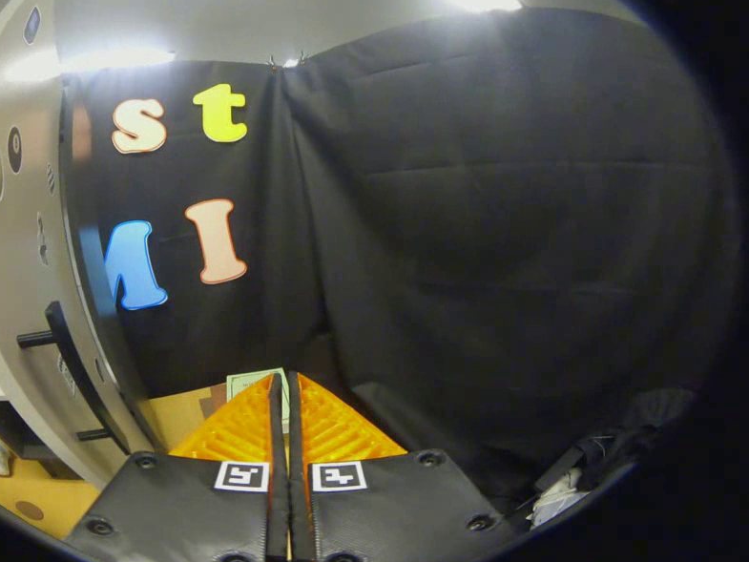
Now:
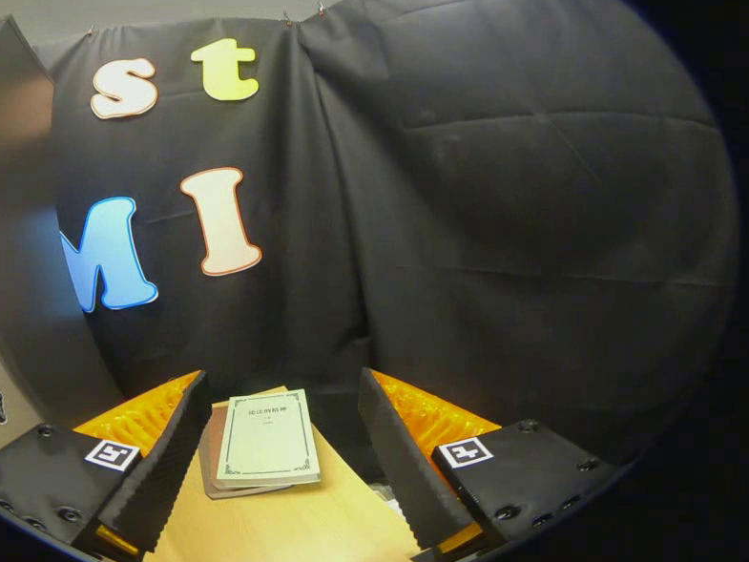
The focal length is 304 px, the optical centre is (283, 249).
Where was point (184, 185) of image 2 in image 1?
[188, 212]
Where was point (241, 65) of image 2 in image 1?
[234, 110]
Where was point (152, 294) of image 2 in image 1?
[162, 298]
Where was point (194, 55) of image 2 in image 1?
[195, 99]
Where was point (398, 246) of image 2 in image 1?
[351, 263]
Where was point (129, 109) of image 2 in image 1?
[144, 146]
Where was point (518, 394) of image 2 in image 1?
[450, 374]
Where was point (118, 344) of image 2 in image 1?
[136, 338]
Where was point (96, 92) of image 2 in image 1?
[116, 128]
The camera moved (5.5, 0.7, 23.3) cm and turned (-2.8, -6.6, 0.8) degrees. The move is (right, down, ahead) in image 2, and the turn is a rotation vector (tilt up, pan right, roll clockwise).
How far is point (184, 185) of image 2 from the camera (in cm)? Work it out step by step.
Same point in image 1: (188, 212)
Lens distortion: too large to triangulate
Depth by eye ~ 73.7 cm
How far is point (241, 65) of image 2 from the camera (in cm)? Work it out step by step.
Same point in image 1: (234, 110)
Lens distortion: too large to triangulate
Depth by eye ~ 80.4 cm
